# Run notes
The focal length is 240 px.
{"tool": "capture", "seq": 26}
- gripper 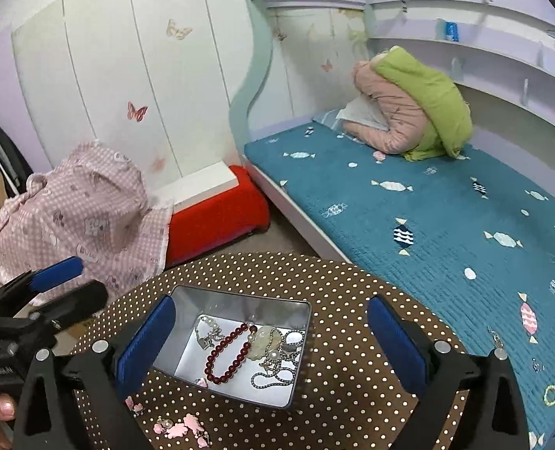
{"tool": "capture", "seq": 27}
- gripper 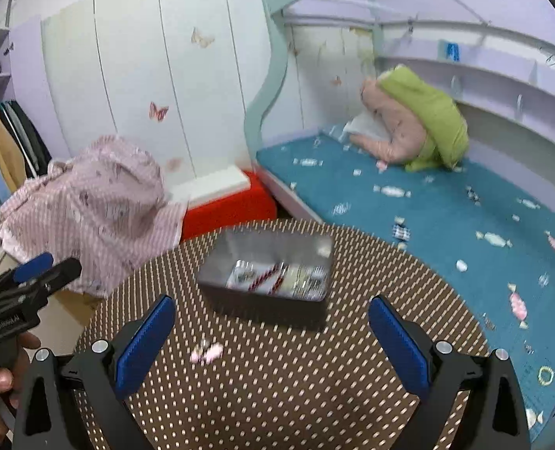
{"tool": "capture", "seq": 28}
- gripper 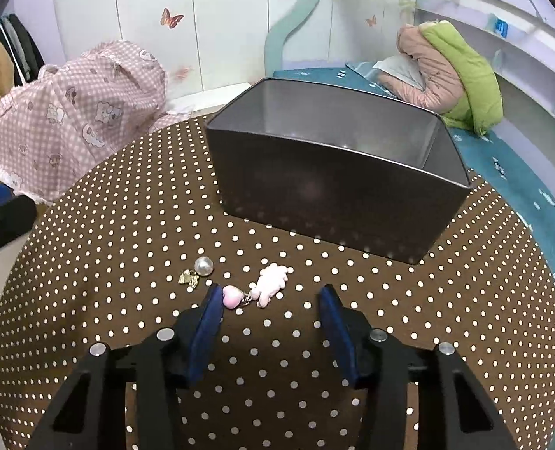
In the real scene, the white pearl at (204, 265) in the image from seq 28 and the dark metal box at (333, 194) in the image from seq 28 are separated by 8.3cm, point to point.
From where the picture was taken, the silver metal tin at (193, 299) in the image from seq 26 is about 24.2cm away.
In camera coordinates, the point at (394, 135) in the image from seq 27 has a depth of 108.3cm.
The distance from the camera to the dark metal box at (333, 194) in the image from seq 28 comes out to 12.1cm.
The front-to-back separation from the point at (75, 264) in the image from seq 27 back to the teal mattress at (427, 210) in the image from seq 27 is 69.1cm.
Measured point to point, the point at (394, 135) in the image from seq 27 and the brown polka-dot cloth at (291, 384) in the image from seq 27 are 123.5cm apart.
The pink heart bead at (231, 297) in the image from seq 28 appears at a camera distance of 12.2cm.
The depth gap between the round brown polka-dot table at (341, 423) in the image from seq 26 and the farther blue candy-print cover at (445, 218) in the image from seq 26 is 53.4cm.
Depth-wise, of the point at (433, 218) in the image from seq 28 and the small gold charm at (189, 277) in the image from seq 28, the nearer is the point at (433, 218) in the image from seq 28.
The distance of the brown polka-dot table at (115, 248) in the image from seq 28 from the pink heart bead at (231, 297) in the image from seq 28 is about 10.2cm.
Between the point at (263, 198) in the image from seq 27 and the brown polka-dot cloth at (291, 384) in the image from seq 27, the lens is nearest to the brown polka-dot cloth at (291, 384) in the image from seq 27.
